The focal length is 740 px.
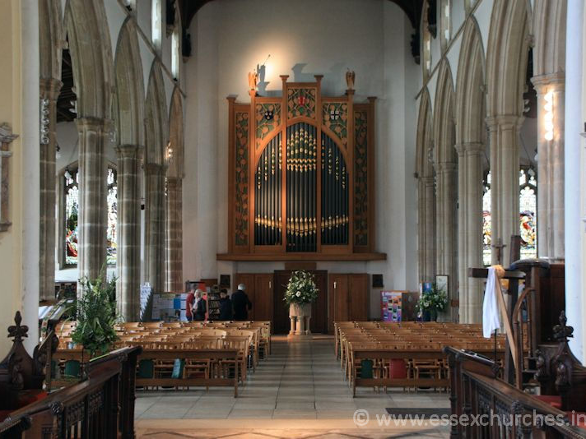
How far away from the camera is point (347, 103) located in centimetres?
2196

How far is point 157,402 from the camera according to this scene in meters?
9.03

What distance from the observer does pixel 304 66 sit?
22534 mm

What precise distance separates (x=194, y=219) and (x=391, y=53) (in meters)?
7.80

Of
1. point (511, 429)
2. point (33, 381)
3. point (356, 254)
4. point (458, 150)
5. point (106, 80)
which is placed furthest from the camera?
point (356, 254)

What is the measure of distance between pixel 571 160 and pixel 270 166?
50.5 feet

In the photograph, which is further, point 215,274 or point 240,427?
point 215,274

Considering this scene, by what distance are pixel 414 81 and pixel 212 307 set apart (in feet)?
29.8

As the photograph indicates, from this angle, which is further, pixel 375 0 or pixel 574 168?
pixel 375 0

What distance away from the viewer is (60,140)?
2409 cm

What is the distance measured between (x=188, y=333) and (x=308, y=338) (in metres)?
7.42

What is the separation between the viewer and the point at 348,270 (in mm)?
22199

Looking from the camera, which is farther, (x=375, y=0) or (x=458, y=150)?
(x=375, y=0)

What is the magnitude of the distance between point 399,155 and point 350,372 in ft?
41.4

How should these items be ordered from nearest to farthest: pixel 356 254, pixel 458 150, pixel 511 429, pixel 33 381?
pixel 511 429 < pixel 33 381 < pixel 458 150 < pixel 356 254

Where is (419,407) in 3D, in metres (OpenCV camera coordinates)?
(1.48, 2.20, 8.61)

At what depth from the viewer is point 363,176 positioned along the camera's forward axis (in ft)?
72.6

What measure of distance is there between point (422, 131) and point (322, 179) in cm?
325

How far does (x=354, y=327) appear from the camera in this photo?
13.7 meters

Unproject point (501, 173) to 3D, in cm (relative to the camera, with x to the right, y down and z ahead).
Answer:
(391, -86, 1382)

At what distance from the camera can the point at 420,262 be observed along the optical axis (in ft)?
70.3

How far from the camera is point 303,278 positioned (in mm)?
19190

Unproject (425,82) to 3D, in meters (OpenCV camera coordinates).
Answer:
(3.76, -3.90, 20.95)
